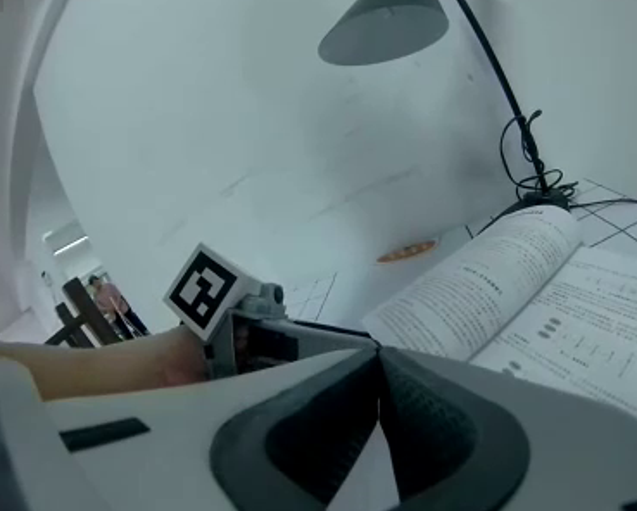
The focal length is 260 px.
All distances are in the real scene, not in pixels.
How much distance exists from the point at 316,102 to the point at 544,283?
48.6 centimetres

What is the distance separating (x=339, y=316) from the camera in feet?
1.474

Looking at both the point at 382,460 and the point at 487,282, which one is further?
the point at 487,282

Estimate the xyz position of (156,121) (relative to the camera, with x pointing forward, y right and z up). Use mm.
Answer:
(636, -467, 349)

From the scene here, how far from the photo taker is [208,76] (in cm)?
51.8

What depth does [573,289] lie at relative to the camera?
0.613 ft

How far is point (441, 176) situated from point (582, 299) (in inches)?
13.00

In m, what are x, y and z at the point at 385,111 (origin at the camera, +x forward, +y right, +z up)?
(0.420, 0.116, 0.265)

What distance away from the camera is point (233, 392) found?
78 millimetres

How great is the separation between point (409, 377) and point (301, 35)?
570mm

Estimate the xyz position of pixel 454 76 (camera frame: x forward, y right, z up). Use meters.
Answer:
(0.343, 0.226, 0.310)

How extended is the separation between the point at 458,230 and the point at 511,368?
32.1 centimetres

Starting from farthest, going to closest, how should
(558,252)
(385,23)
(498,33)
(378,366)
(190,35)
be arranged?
(190,35), (498,33), (558,252), (385,23), (378,366)

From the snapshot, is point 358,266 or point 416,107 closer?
point 416,107

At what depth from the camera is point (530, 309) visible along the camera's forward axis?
8.24 inches

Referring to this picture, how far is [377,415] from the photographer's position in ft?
0.339

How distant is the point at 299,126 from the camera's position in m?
0.497

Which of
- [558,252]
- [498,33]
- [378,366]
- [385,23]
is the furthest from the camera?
[498,33]

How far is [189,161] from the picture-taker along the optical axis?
65.0 centimetres

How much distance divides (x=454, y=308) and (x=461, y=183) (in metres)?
0.300

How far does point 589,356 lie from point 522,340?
0.063 m

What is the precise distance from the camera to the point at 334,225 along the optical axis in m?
0.571

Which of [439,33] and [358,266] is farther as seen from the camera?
[358,266]
